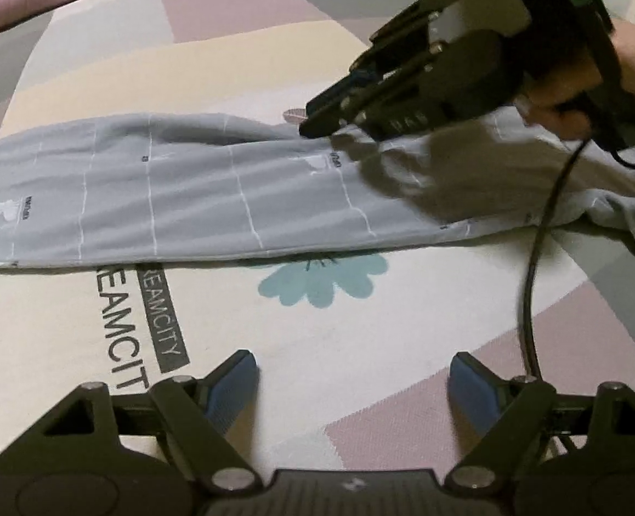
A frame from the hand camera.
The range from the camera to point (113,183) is 22 cm.
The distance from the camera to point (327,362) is 17 cm.
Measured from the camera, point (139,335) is 17 cm away.
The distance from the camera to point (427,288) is 19 cm.
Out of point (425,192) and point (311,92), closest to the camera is point (425,192).
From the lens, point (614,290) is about 20 cm away.
